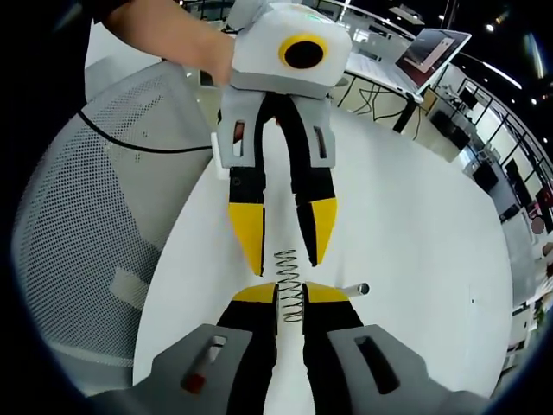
- Check whether the distance from the camera to the spot at pixel 389,236 exceeds 30 cm. Return a boolean.
- False
- For the spot at pixel 346,71 and the spot at pixel 135,129, how much farther from the camera is the first? Measure in centimeters.
- 16.0 cm
- Which one is less deep in the scene, the spot at pixel 412,259 or the spot at pixel 244,264?
- The spot at pixel 244,264
- please estimate depth for the spot at pixel 394,335
Measure in centimeters.
- 16.1 cm
- How far away does the spot at pixel 209,94 sit from the point where this was shot? Measure in centimeters.
- 190.7 cm
- Next, the distance between the spot at pixel 412,259 and the spot at pixel 135,129. Measure in centimeters.
- 42.4 cm
